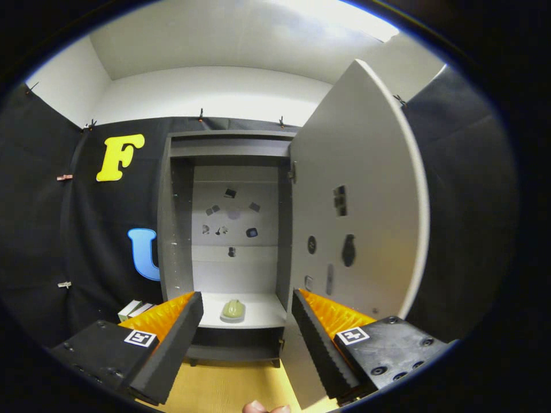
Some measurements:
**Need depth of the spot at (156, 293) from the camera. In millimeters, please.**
About 702 millimeters.

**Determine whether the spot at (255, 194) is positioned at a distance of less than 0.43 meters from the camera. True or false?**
False

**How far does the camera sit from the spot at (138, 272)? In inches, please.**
About 27.2 inches from the camera.

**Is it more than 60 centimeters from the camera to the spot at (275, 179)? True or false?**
True

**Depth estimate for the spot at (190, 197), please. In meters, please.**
0.711 meters.

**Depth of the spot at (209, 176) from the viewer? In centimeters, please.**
Depth: 76.6 centimeters.

